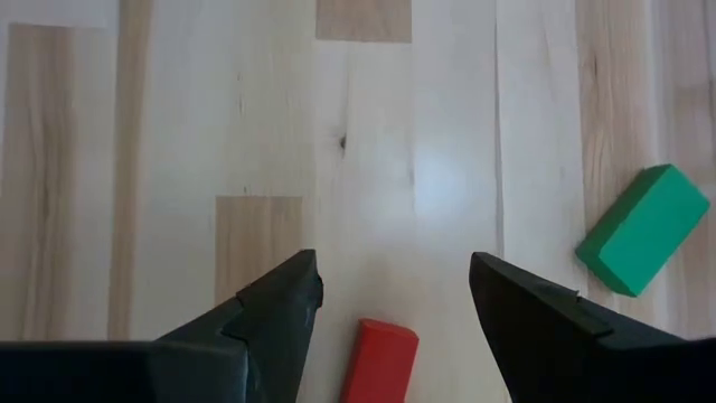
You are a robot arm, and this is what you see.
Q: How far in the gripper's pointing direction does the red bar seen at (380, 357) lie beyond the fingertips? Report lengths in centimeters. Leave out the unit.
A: 2.2
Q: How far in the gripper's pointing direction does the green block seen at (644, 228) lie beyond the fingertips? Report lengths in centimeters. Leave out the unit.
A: 5.6
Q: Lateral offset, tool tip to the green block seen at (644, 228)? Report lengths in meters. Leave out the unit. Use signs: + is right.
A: 0.119
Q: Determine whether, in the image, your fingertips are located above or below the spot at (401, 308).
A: above
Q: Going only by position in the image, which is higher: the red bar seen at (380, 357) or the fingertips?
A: the fingertips
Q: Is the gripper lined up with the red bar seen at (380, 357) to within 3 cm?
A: no
